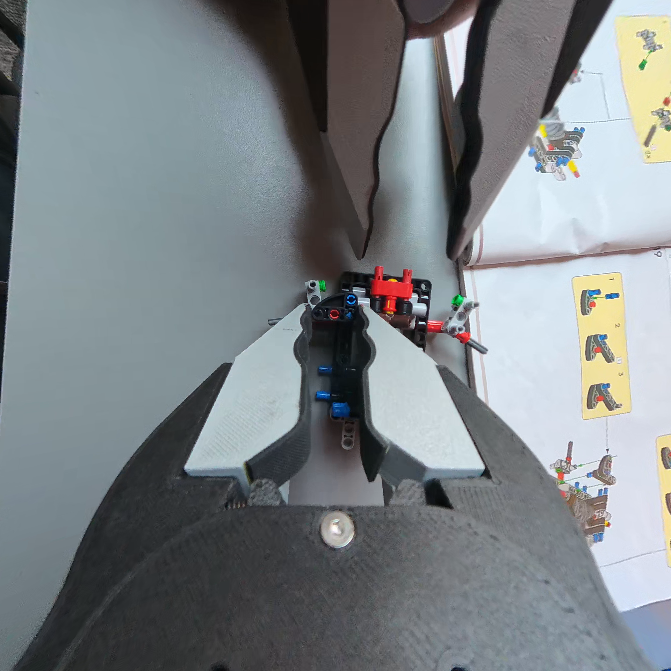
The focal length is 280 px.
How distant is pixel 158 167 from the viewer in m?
0.160

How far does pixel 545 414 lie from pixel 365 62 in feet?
0.727

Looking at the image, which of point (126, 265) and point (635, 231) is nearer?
point (126, 265)

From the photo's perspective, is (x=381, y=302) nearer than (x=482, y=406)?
No

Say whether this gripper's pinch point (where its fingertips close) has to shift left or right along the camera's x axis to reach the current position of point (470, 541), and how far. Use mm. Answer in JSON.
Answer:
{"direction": "right", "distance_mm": 24}

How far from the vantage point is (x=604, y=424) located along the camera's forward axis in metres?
0.200

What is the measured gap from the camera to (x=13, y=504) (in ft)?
0.505

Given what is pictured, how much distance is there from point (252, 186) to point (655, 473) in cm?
34.4

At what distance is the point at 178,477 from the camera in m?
0.062

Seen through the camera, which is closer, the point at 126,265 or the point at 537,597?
the point at 537,597

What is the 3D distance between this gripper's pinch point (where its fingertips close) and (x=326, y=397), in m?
0.053

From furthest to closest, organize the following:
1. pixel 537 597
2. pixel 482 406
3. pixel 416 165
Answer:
pixel 416 165 → pixel 482 406 → pixel 537 597

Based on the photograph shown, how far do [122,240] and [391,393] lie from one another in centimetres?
17.1

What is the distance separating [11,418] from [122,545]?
0.171 metres

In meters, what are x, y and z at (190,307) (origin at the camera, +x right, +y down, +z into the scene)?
(-0.084, -0.016, 0.164)

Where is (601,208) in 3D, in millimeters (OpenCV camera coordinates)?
(174, -83, 184)

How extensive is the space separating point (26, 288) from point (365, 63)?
19.8cm

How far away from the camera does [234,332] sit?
0.168m

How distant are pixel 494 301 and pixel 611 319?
0.295 ft

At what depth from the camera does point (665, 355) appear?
0.205 metres

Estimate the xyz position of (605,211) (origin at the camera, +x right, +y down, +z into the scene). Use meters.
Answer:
(0.177, -0.081, 0.184)

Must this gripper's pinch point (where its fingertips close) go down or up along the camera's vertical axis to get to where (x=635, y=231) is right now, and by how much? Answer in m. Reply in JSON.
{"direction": "up", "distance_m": 0.055}

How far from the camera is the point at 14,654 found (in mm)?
155

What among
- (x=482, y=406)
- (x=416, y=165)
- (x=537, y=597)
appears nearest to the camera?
(x=537, y=597)

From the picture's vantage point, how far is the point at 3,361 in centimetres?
15.2

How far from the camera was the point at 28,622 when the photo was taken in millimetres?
156

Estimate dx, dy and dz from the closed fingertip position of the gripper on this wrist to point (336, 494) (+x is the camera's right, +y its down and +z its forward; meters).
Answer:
(0.001, 0.115, 0.026)
